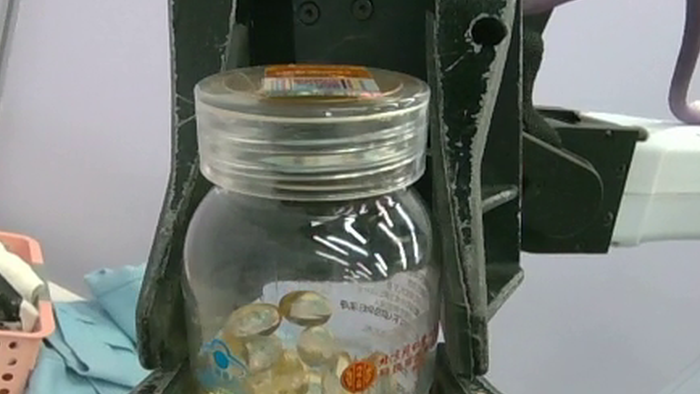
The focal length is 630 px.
distance gripper fingertips→the lid (inches)? Answer in a sentence.
=> The gap from the gripper tips to the lid is around 2.7 inches.
